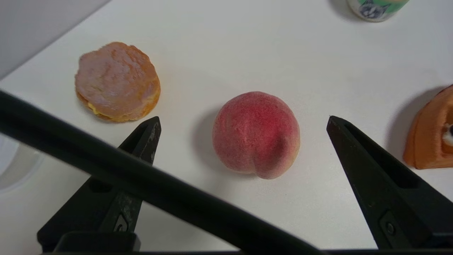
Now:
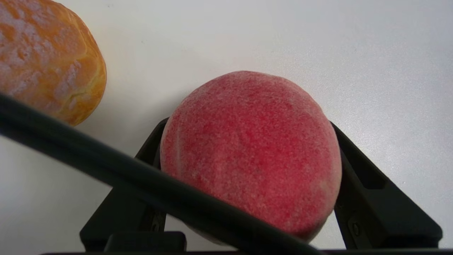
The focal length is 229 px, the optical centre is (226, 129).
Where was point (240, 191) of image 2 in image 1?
[233, 129]
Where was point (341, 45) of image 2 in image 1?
[296, 77]
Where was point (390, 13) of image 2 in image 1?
[324, 59]
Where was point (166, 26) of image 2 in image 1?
[194, 64]
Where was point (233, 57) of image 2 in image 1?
[233, 82]
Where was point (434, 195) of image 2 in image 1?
hidden
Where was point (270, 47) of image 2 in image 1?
[254, 77]
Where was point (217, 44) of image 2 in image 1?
[224, 75]
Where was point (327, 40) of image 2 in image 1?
[288, 73]
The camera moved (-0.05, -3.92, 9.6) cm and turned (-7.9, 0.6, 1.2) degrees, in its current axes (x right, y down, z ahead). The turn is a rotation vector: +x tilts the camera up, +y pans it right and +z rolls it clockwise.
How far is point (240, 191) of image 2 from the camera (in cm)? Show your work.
Match in image 1: (233, 129)
Lens distortion: small
Without the rotation = (233, 129) rotated by (7.9, -0.6, -1.2) degrees = (230, 97)
Parallax in y = 97 - 191 = -94 px
Pixels from centre = 97 - 129 = -32 px
Depth = (focal length × move down - pixels from centre × move ahead) / parallax = (229 × (-3.92) - (-32) × 9.6) / (-94) = (-897.68 - (-307.2)) / (-94) = -590.48 / (-94) = 6.3 cm
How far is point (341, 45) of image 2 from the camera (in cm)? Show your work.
Match in image 1: (296, 77)
Lens distortion: small
Without the rotation = (296, 77) rotated by (7.9, -0.6, -1.2) degrees = (295, 41)
Parallax in x = 295 - 341 = -46 px
Pixels from centre = 295 - 226 = 69 px
Depth = (focal length × move right - pixels from centre × move ahead) / parallax = (229 × (-0.05) - 69 × 9.6) / (-46) = (-11.45 - 662.4) / (-46) = -673.85 / (-46) = 14.6 cm
